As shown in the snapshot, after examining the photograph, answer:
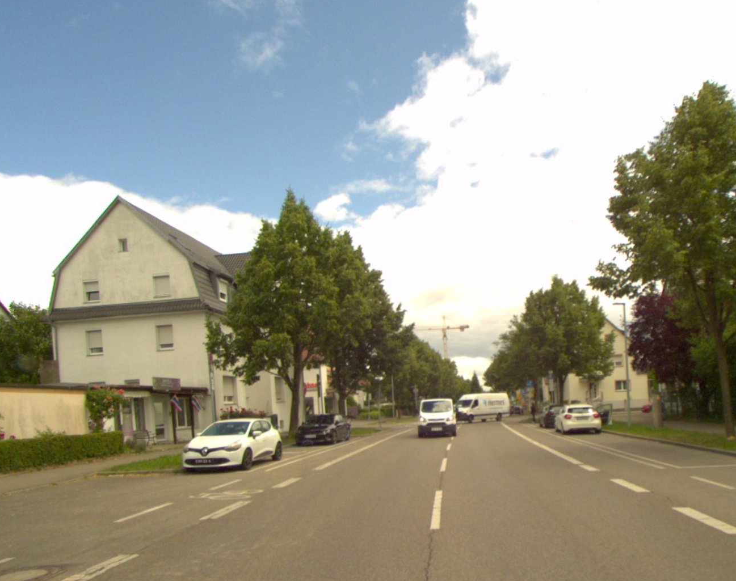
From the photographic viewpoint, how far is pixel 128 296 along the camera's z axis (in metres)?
33.2

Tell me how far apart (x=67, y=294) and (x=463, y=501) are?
31269mm

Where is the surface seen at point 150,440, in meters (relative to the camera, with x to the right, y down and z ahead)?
(-10.09, 7.10, 24.98)

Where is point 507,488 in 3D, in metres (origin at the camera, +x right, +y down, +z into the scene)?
(2.70, 3.77, 9.20)

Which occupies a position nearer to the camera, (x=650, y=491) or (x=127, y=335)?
(x=650, y=491)

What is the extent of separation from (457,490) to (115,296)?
1148 inches

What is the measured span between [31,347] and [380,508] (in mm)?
35235

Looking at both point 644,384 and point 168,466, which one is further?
point 644,384

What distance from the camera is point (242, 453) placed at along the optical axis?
46.4 feet

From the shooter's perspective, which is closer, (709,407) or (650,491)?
(650,491)

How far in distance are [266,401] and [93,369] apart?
9.61 meters

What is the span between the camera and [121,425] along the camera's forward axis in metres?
23.7

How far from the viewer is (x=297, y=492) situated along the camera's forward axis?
34.2 ft

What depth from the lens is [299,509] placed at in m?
8.62

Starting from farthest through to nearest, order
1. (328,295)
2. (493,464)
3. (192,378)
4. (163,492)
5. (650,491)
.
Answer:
(192,378) → (328,295) → (493,464) → (163,492) → (650,491)

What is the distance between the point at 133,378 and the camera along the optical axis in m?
31.3

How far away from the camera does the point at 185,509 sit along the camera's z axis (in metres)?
9.27

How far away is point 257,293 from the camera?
27082 millimetres

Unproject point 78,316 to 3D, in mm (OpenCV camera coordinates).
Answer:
(-16133, 1817, 32415)

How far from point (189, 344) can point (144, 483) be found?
18.0m

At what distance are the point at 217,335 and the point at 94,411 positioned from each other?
7.75m

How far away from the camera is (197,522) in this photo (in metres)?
8.12

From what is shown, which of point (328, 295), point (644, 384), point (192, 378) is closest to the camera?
point (328, 295)
